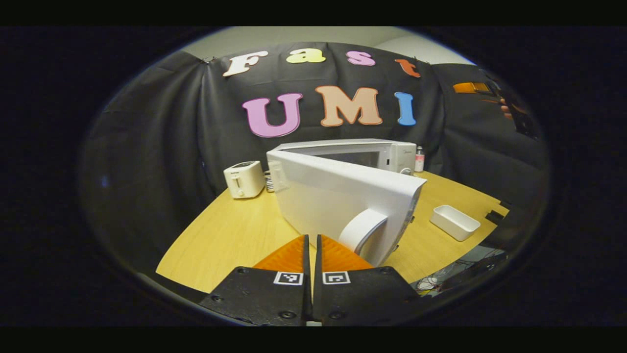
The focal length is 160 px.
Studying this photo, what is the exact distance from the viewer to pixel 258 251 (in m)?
0.299

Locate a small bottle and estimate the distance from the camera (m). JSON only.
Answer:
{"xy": [420, 159], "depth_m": 0.714}

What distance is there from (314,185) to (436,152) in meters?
1.063

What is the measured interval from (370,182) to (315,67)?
0.846 metres

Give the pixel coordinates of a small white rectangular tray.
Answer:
(454, 221)

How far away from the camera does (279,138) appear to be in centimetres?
75.8

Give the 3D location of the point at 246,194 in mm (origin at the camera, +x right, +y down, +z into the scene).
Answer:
(-263, 63, 569)

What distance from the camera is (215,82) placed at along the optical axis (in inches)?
22.12

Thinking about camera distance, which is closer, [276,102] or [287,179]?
[287,179]

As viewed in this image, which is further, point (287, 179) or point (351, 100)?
point (351, 100)

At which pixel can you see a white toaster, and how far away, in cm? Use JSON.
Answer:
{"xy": [244, 178], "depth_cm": 54.8}

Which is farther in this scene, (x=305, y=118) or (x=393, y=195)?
(x=305, y=118)

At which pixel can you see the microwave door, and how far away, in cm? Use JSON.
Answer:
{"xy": [338, 196], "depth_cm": 17.9}

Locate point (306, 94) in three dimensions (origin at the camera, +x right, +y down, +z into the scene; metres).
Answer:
(-0.036, -0.497, 0.686)

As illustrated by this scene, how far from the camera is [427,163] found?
0.838 m

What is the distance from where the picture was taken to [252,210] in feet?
1.626

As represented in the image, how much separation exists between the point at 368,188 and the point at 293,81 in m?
0.795

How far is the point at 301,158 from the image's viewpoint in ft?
0.787

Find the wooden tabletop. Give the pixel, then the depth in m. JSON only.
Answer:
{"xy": [230, 236], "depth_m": 0.352}

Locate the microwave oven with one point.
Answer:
(362, 149)

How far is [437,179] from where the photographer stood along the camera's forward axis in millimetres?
638

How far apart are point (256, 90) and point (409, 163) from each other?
78.2cm

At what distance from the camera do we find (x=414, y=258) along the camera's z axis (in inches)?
8.92
